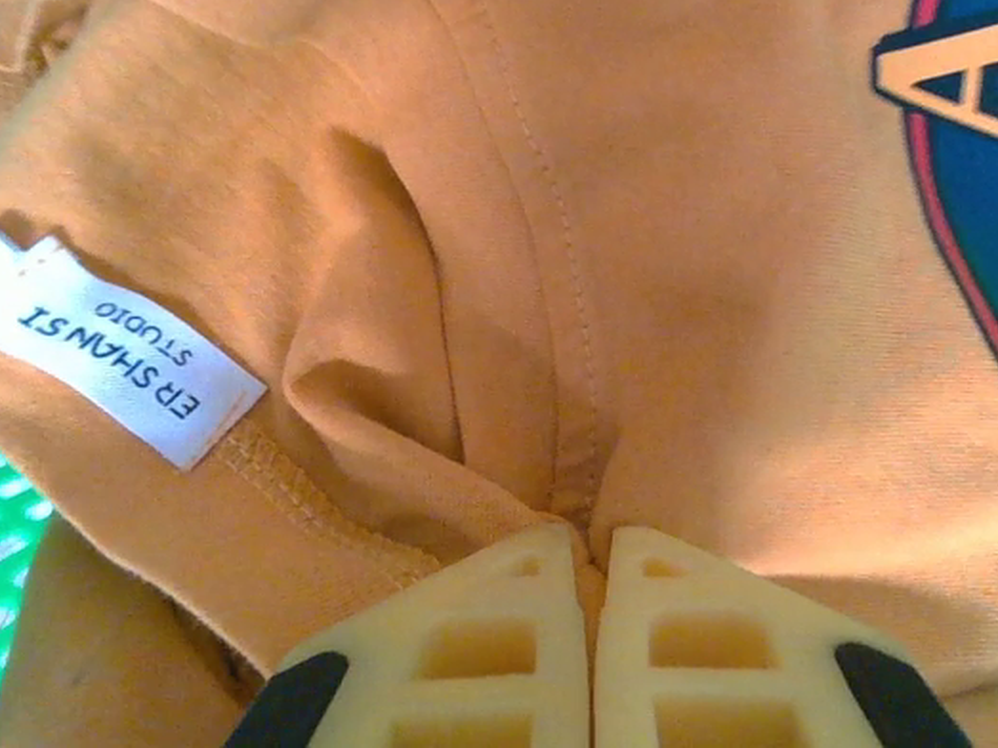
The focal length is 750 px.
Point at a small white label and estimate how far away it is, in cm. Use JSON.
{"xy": [103, 344], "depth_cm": 10.2}
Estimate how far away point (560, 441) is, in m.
0.12
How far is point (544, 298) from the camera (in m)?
0.11
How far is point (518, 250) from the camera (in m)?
0.11
